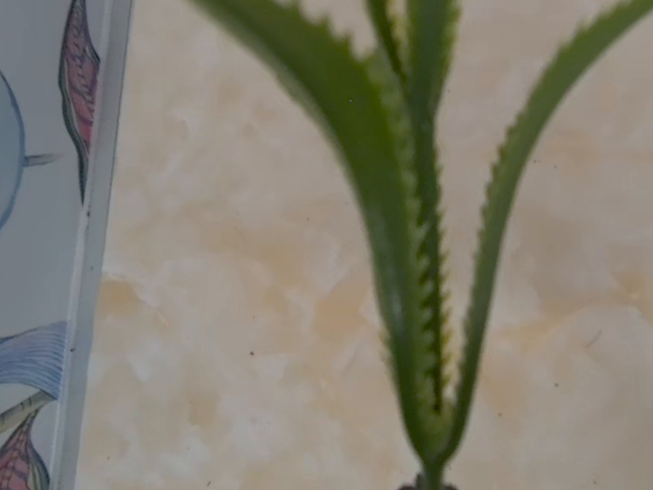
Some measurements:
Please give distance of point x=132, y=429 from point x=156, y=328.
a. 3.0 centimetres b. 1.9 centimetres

a

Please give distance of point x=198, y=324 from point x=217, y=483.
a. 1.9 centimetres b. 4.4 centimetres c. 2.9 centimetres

b

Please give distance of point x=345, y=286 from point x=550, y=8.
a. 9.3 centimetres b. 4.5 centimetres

a

